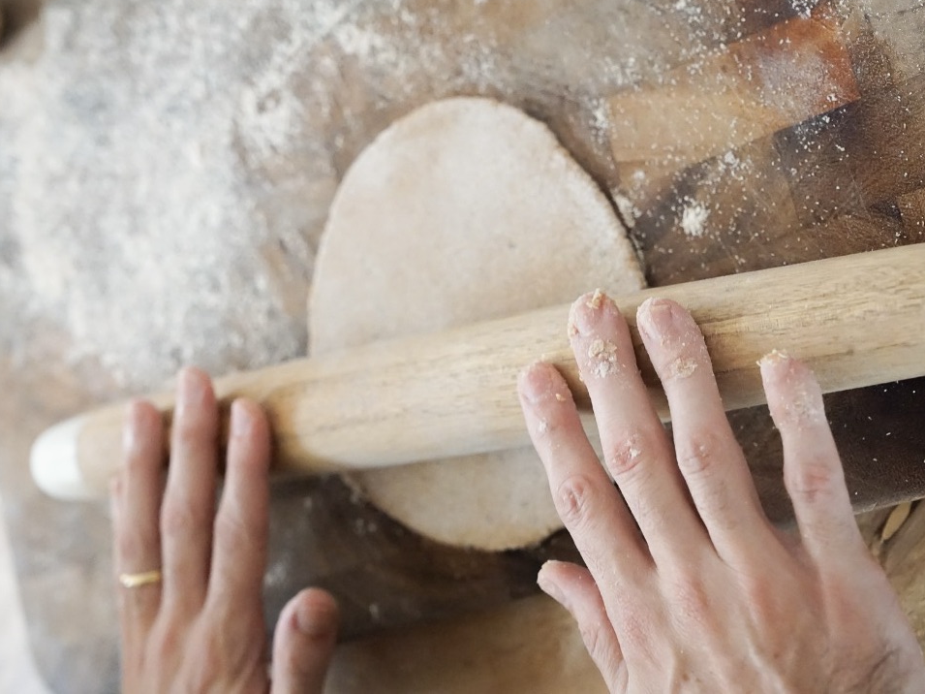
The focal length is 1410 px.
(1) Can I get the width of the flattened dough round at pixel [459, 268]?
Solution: 12.0 cm.
